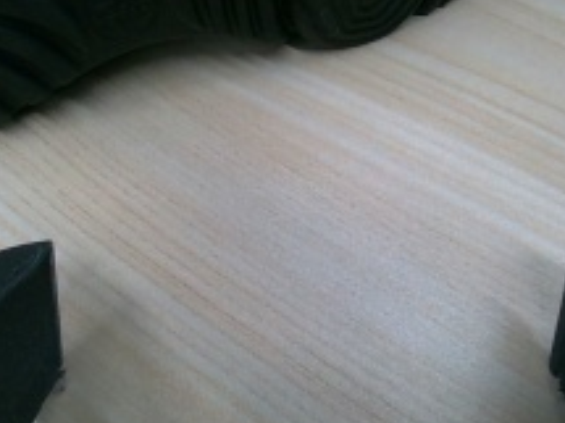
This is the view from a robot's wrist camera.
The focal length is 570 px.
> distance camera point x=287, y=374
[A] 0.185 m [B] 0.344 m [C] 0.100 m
C
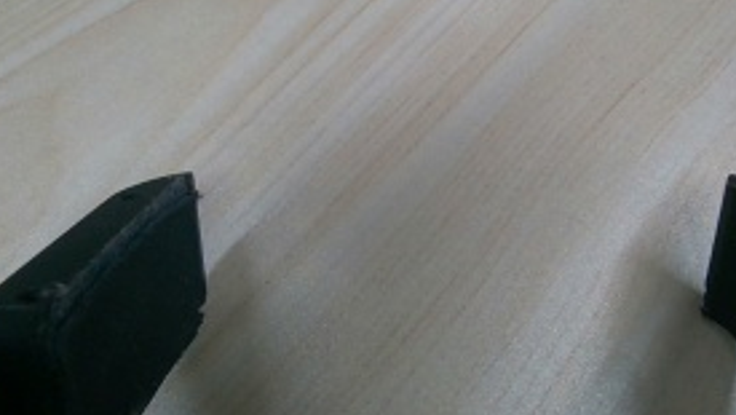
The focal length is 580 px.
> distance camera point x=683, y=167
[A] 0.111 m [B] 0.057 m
A
